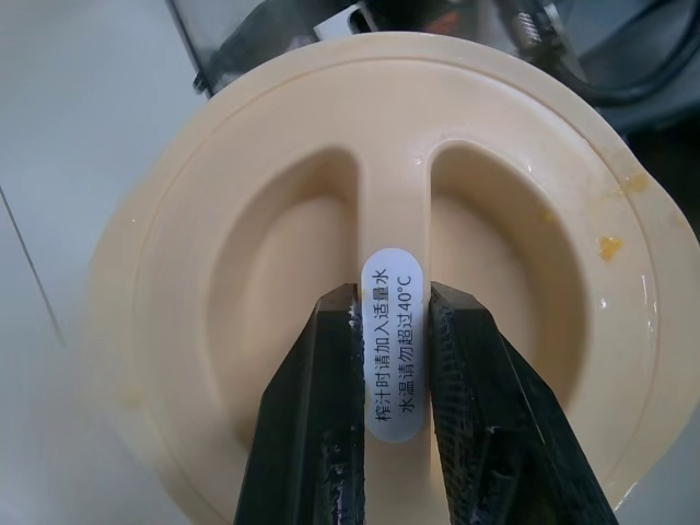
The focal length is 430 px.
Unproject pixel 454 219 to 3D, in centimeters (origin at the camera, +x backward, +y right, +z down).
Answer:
(-11.5, 2.8, -1.3)

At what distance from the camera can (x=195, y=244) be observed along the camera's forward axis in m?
0.098

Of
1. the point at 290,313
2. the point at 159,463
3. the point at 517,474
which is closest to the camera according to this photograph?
the point at 517,474

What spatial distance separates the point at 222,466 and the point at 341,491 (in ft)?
0.151

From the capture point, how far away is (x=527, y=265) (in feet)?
0.362

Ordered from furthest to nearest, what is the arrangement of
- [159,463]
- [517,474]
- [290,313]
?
1. [290,313]
2. [159,463]
3. [517,474]

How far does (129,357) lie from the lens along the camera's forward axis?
0.306ft

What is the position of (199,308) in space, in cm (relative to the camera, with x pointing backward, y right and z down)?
(-9.7, -3.4, 1.0)

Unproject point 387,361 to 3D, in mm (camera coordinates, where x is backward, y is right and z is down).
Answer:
(-88, 8, 20)

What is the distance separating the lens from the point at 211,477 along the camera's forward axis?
9.5cm

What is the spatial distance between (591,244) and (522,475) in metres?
0.061

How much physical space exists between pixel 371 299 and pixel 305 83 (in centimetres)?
5.6

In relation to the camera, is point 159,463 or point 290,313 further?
point 290,313

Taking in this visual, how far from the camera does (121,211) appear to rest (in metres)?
0.099

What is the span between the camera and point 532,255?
10.8 centimetres

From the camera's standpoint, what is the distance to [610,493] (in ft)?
0.305

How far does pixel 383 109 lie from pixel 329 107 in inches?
0.50

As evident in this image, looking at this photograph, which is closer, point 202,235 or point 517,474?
point 517,474

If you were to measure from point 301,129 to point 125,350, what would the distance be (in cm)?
6.4

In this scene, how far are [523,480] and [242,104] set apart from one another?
0.097 metres

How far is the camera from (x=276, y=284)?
0.113 m

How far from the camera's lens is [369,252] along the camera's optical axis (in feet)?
0.302

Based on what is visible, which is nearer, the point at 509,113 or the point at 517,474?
the point at 517,474
